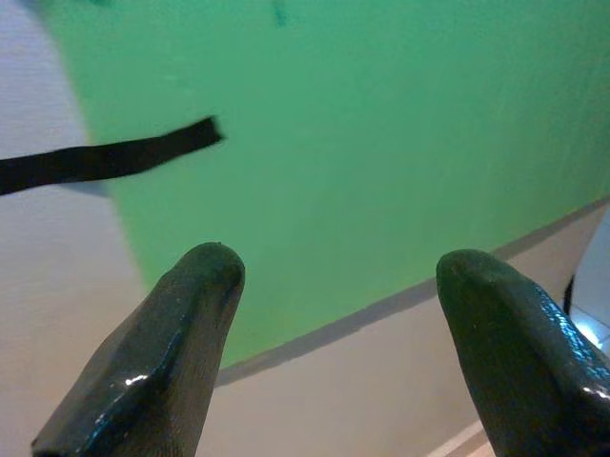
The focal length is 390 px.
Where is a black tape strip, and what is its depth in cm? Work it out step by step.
Location: (106, 157)
Opposite edges: (107, 144), (114, 178)
Size in the image = √((114 - 107)² + (178 - 144)²) = 35 px
Physical size ≈ 1.5 cm
Distance from the camera = focal length × physical size / size in the image = 390 × 1.5 / 35 = 16.7 cm
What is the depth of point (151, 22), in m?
0.153
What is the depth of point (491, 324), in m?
0.075
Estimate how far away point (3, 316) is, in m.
0.184
